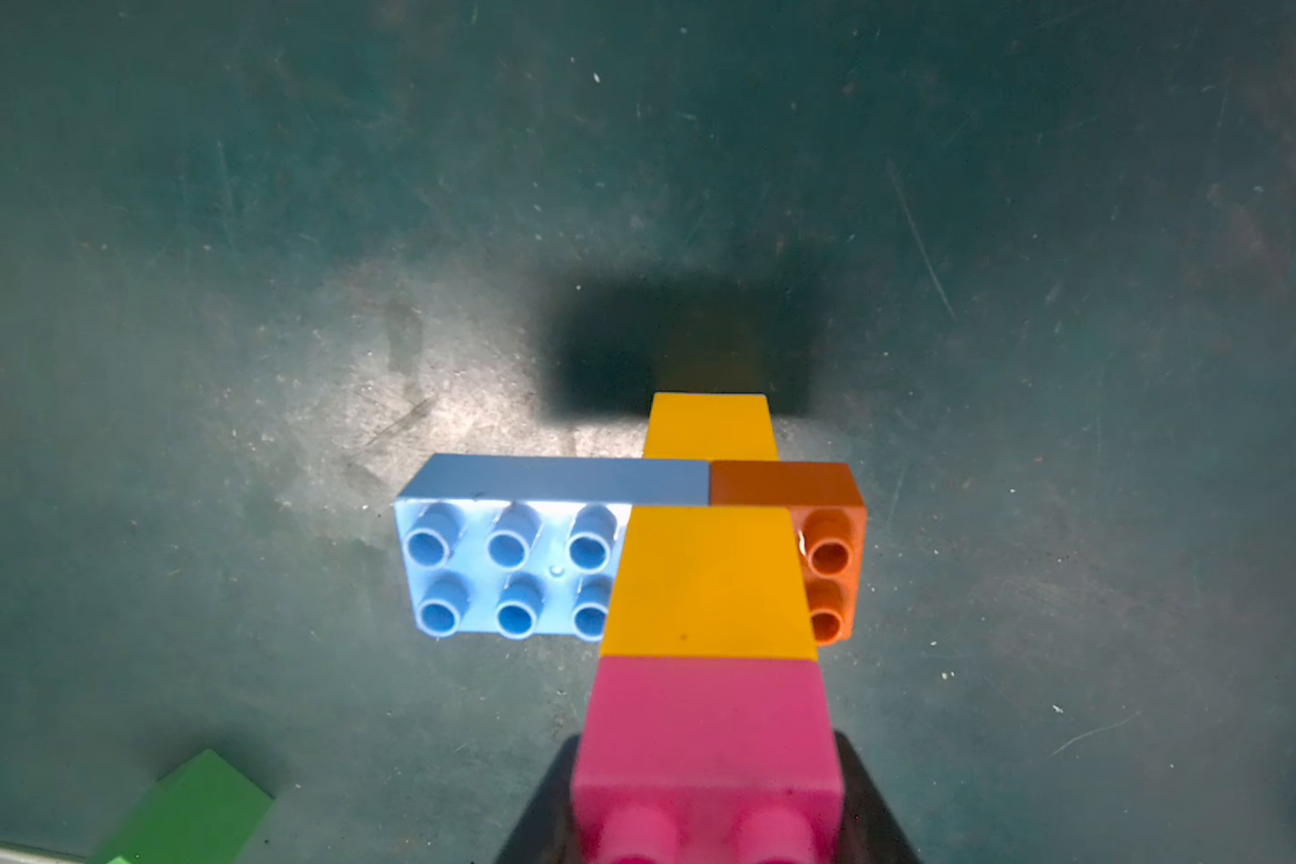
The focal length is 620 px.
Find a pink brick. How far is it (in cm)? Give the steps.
Location: (708, 763)
Edge pixels: (577, 819), (839, 819)
Span in the image = 839 - 577 = 262 px
Physical span ~ 3.0 cm
Distance = focal length * physical span / span in the image = 620 * 3.0 / 262 = 7.1 cm
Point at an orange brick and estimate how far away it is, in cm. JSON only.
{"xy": [806, 487], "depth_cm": 12.2}
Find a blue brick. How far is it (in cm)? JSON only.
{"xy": [512, 529], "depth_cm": 11.8}
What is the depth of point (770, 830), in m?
0.07
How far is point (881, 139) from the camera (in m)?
0.15
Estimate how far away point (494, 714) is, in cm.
22.4
